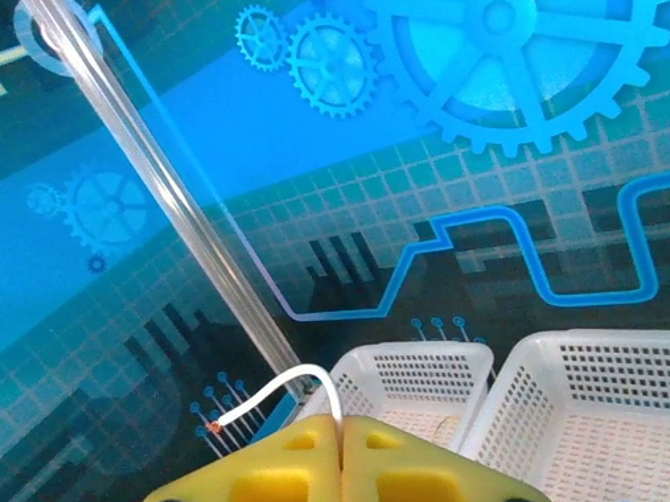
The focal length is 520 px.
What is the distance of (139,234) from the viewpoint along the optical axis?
0.853 metres

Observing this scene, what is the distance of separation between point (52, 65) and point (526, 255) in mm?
737

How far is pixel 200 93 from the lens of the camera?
2.470 feet

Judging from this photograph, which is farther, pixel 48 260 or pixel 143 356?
pixel 143 356

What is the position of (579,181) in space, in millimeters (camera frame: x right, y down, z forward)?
(255, -72, 538)

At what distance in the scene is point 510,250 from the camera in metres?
0.630

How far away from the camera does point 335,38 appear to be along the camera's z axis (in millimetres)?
592

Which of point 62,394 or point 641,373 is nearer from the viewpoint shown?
point 641,373

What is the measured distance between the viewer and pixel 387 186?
67.4 cm

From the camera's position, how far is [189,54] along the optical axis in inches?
28.40

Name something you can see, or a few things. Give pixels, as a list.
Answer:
- white cable (271,387)

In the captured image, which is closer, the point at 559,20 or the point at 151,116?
the point at 559,20

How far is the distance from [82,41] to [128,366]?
1.660 ft

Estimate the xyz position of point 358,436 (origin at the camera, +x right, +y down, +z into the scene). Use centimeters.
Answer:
(0.4, 2.9, 8.1)

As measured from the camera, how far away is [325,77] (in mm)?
628

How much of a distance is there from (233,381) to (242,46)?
22.87 inches

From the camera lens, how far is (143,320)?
2.755 ft

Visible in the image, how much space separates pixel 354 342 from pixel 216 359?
0.252m
